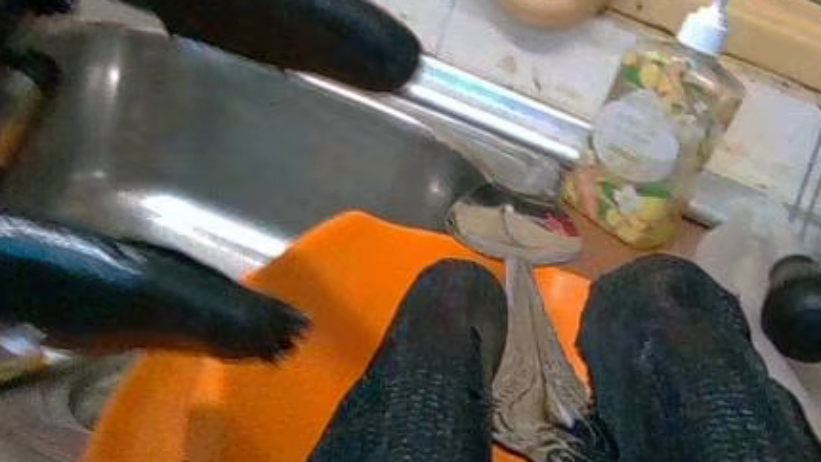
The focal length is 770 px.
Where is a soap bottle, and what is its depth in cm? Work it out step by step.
Pixel: (663, 119)
Opposite edges: (619, 75), (725, 128)
Size in the image = √((725 − 619)² + (128 − 75)²) = 119 px
Real size ≈ 7.5 cm
Distance from the camera = focal length × real size / size in the image = 770 × 7.5 / 119 = 48.5 cm
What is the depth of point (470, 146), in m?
0.555
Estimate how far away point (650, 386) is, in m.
0.073
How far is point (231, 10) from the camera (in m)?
0.161
